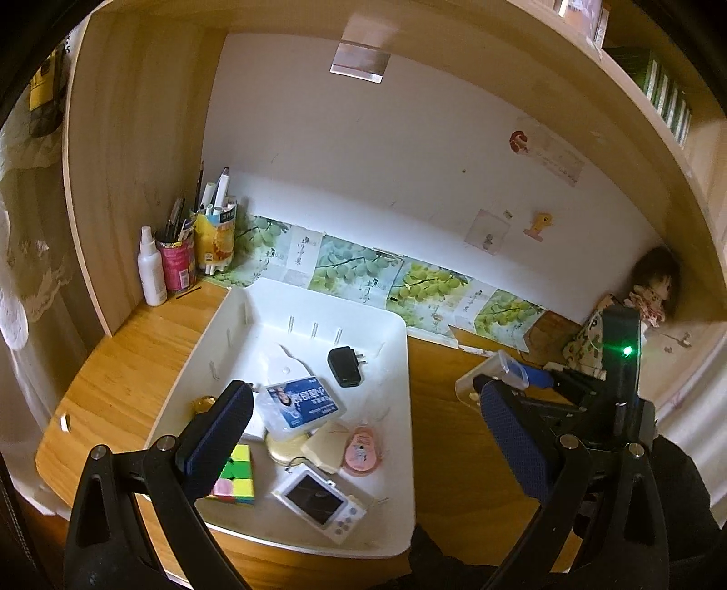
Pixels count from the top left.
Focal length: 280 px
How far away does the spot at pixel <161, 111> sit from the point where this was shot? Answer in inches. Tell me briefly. About 9.5 inches from the camera.
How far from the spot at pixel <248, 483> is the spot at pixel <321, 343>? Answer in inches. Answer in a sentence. My estimate is 9.9 inches.
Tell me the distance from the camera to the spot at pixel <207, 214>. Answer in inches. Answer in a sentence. It's 14.9 inches away.
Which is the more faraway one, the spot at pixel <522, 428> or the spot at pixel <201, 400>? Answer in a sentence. I think the spot at pixel <201, 400>.
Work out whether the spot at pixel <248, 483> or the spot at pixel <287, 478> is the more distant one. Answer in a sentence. That would be the spot at pixel <287, 478>.
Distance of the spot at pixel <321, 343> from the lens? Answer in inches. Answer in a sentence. It's about 16.7 inches away.
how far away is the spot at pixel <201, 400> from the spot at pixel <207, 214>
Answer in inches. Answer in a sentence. That's roughly 11.3 inches.
